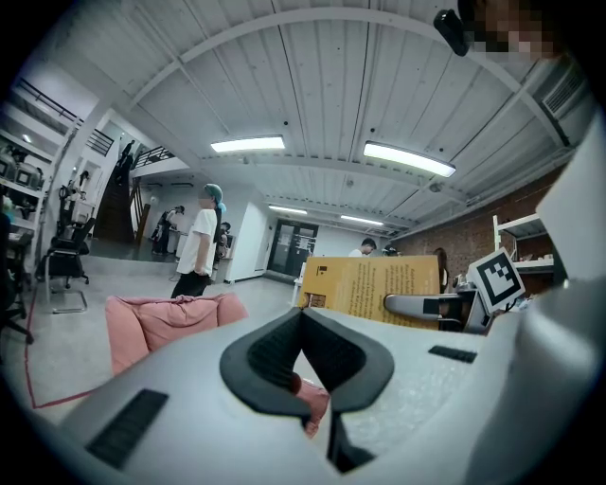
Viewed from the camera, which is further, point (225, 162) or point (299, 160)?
point (225, 162)

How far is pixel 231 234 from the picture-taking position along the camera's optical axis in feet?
11.877

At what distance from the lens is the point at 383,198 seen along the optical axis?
304.1cm

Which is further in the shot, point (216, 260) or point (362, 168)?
point (216, 260)

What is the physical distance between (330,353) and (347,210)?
14.249 feet

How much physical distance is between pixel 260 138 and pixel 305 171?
4.589ft

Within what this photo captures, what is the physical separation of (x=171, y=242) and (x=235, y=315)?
456.3 centimetres

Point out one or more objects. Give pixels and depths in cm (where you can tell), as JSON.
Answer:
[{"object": "book", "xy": [370, 288], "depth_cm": 21.3}, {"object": "pink seat", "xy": [160, 320]}]

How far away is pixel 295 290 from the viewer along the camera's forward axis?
2255 millimetres

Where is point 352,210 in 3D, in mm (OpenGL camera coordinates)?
(1530, 867, -4061)

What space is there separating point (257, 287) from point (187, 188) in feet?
13.138

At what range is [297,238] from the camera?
520.8 centimetres

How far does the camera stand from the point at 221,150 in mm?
1799

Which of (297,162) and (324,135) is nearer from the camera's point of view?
(324,135)

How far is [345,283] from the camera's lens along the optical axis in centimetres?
23.7

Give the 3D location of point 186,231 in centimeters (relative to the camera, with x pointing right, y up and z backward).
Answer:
(-352.6, 25.4, -369.3)

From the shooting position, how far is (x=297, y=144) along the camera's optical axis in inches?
80.14

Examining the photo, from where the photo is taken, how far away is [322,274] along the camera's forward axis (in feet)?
0.865
